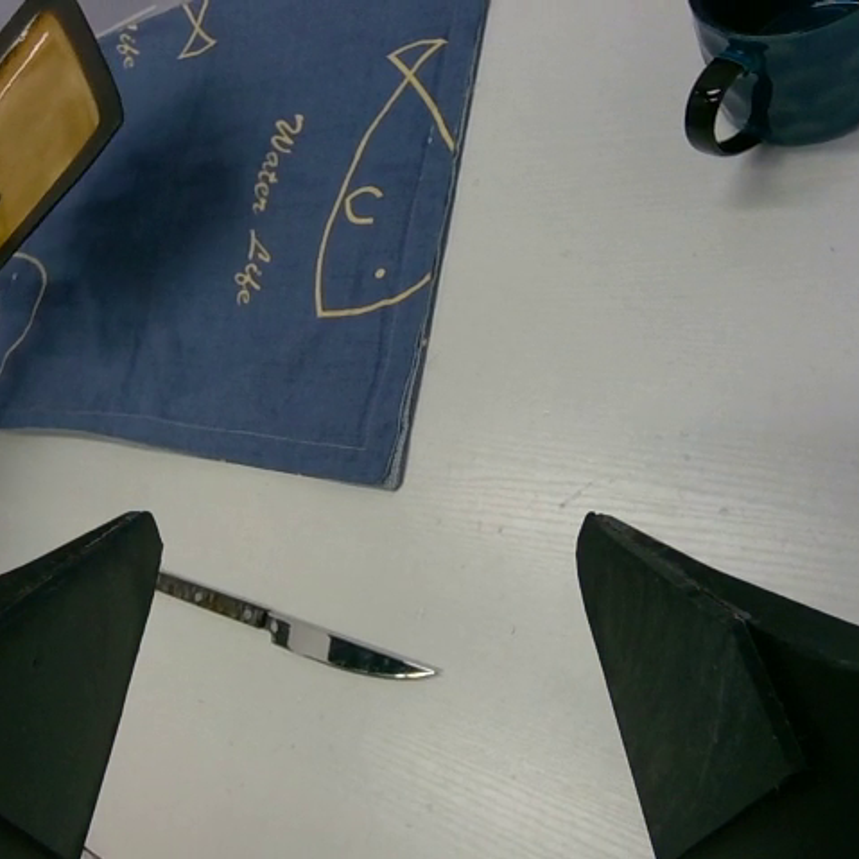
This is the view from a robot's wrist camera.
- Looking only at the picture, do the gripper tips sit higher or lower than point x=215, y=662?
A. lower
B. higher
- B.
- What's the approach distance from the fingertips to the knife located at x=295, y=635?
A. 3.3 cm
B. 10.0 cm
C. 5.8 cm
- B.
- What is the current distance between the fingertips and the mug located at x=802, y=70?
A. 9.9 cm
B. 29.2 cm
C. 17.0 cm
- B.
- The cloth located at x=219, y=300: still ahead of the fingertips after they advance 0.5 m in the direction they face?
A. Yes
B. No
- B.
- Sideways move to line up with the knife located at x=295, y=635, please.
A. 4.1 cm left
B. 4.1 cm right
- A.
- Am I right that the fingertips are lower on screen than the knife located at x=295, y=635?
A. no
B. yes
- A.
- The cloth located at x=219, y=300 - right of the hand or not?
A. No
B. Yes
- A.
